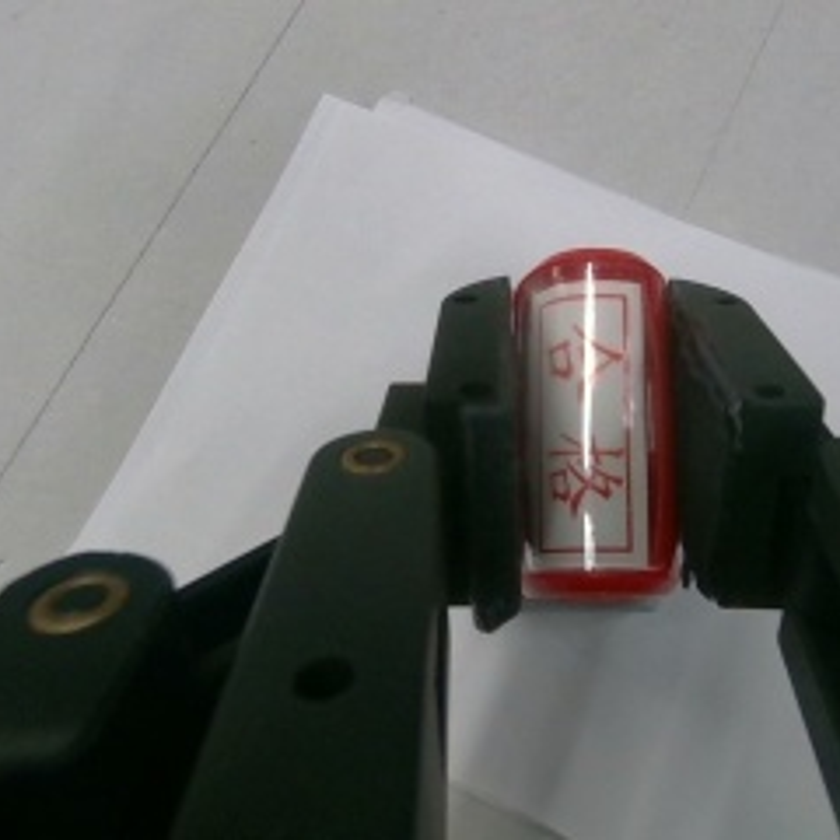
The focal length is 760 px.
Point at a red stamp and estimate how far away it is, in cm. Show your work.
Position in the image: (589, 435)
Edge pixels: (591, 249), (601, 599)
Size in the image = √((601 - 591)² + (599 - 249)²) = 350 px
Physical size ≈ 4.8 cm
Distance from the camera = focal length × physical size / size in the image = 760 × 4.8 / 350 = 10.4 cm
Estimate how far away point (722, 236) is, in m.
0.145
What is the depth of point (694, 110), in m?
0.152
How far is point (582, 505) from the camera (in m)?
0.100
